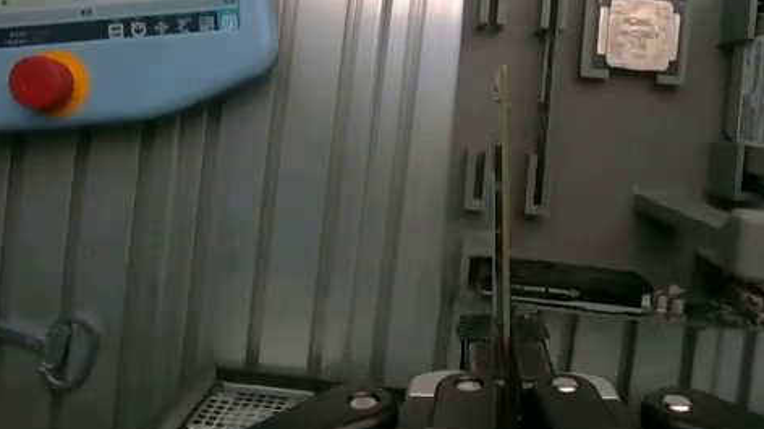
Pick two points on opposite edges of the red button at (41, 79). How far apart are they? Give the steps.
Physical size: about 2.8 cm
Edges: (36, 109), (46, 57)
Size in pixels = sqrt((46 - 36)^2 + (109 - 57)^2) = 53 px
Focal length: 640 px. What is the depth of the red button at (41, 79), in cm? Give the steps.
Distance from the camera = focal length * physical size / size in pixels = 640 * 2.8 / 53 = 33.8 cm
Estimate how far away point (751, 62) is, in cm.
36.1
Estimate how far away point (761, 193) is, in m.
0.352
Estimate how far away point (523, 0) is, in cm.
39.2
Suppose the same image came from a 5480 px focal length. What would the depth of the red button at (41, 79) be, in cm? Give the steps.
Distance from the camera = focal length * physical size / size in pixels = 5480 * 2.8 / 53 = 289.5 cm
